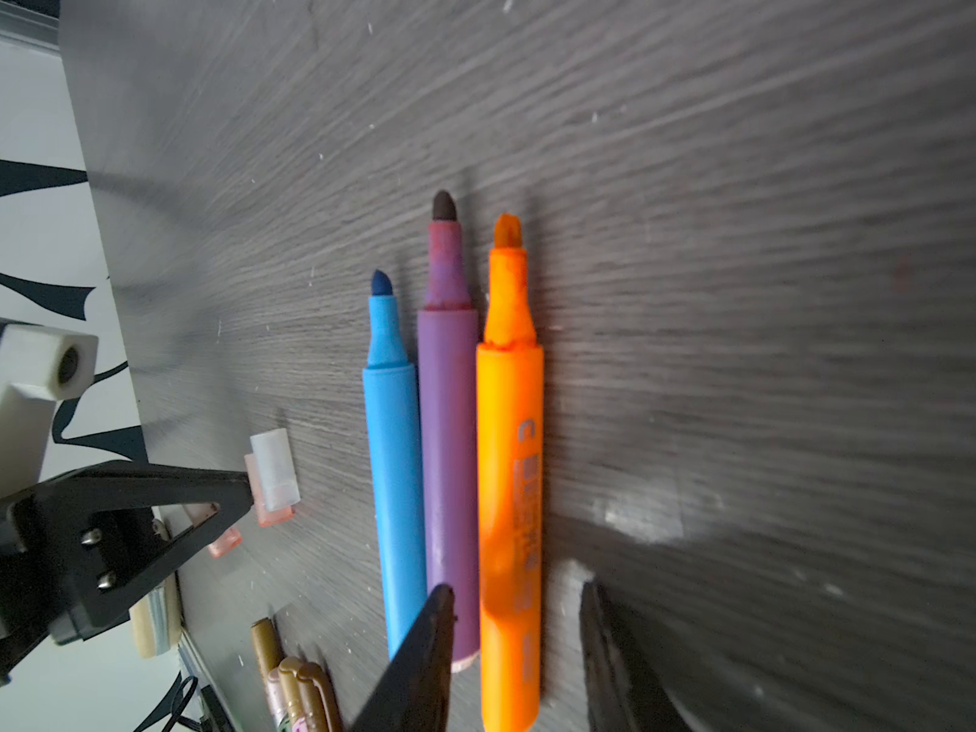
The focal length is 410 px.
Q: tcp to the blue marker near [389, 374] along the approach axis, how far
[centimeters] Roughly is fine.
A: 4 cm
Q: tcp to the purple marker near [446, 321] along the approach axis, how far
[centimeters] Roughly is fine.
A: 3 cm
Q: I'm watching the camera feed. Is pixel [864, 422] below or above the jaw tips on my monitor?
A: above
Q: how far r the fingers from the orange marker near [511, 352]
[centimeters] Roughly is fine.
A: 5 cm
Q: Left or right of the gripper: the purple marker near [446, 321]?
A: left
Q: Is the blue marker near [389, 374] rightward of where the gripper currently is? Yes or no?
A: no
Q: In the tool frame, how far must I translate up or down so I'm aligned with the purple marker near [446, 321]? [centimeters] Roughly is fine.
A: up: 5 cm
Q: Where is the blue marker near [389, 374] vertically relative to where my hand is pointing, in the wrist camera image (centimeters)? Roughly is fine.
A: up: 3 cm
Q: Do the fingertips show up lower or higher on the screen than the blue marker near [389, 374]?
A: lower
